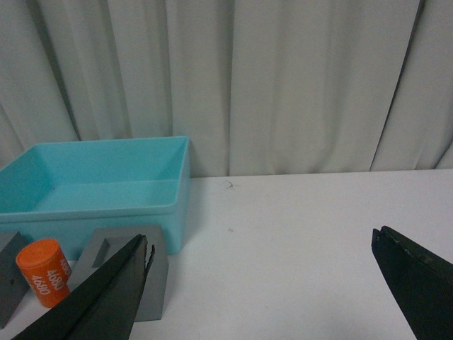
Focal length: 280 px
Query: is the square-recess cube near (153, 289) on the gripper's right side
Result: no
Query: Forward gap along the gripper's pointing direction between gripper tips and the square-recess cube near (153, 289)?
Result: approx. 14 centimeters
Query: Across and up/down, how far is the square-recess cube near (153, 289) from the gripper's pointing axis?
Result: left 9 centimeters and down 21 centimeters
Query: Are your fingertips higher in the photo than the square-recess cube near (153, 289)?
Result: yes
